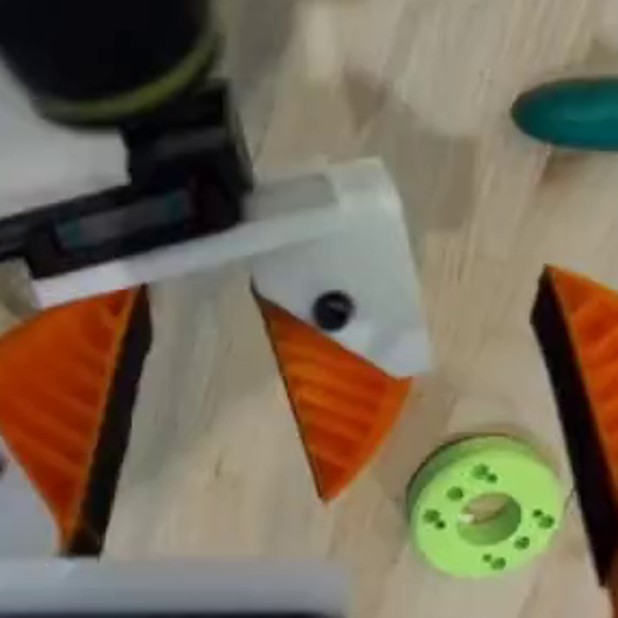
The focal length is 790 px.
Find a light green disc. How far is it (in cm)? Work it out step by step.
Pixel: (487, 495)
Opposite edges: (409, 506), (560, 506)
Apparent size = 560 − 409 = 151 px
Actual size ≈ 8.9 cm
Distance from the camera = focal length × actual size / apparent size = 790 × 8.9 / 151 = 46.6 cm
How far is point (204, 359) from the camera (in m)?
0.410
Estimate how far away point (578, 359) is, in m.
0.183
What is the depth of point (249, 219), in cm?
17.7
